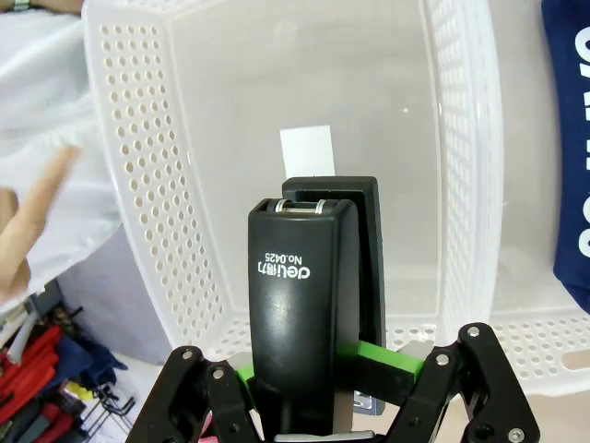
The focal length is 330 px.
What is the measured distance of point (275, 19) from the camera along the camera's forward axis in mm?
193

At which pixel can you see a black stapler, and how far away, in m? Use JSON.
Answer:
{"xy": [297, 323], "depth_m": 0.091}

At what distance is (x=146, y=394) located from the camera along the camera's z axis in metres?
2.367

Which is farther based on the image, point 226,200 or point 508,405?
point 226,200

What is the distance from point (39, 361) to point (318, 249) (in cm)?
257.8

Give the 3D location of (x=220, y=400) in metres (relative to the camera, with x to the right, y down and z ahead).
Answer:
(-0.022, 0.051, 0.088)

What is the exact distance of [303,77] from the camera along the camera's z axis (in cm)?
20.6

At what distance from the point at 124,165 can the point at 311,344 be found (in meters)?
0.173

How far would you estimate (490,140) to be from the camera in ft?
0.399

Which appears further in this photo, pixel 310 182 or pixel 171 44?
pixel 171 44

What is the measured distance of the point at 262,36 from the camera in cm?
20.0

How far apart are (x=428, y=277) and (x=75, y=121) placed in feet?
1.191

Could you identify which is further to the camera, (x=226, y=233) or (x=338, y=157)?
(x=226, y=233)

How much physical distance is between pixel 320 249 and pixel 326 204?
0.014 metres

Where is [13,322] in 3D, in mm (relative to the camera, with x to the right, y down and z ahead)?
(-2004, 679, 1687)

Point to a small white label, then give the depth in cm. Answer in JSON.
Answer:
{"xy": [306, 153], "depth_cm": 22.6}

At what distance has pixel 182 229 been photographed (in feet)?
0.815

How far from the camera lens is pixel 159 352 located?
6.544 feet

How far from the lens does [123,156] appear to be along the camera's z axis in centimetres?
19.5
